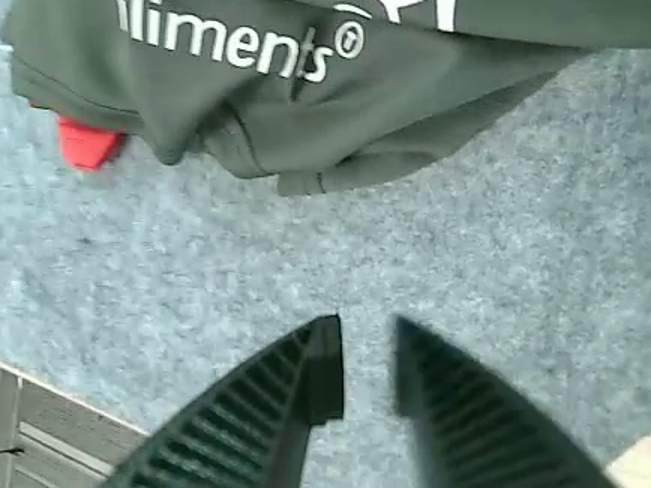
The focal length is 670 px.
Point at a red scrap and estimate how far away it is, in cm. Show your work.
Pixel: (86, 141)
Edge pixels: (82, 169), (92, 127)
Span in the image = √((92 - 82)² + (169 - 127)²) = 43 px
Actual span ≈ 1.9 cm
Distance from the camera = focal length · actual span / span in the image = 670 · 1.9 / 43 = 29.6 cm
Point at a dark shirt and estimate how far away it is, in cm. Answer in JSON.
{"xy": [354, 8], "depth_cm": 21.1}
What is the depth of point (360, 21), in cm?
22.4
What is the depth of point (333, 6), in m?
0.212
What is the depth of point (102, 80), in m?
0.267
